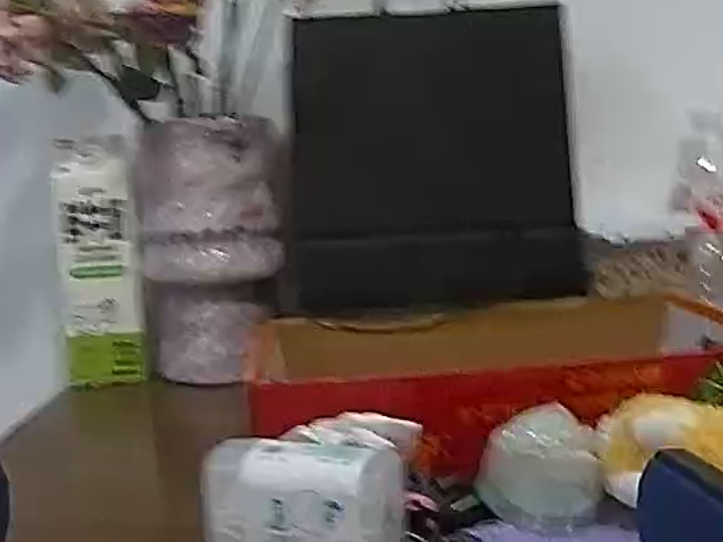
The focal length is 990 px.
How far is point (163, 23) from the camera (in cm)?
78.1
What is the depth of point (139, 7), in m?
0.77
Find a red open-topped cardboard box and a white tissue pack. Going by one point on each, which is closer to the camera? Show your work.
Red open-topped cardboard box: pixel (515, 383), depth ≈ 54.9 cm
White tissue pack: pixel (305, 512), depth ≈ 41.6 cm
Comparison: 41.6 < 54.9
Closer to the camera: white tissue pack
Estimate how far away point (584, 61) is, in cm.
95.5
